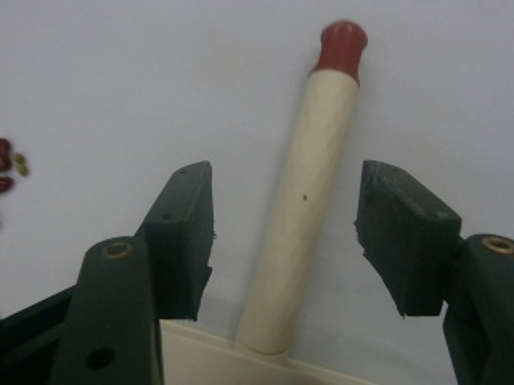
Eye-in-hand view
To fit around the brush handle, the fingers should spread 2 cm.
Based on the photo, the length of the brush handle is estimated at 14 cm.
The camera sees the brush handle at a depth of 14 cm.
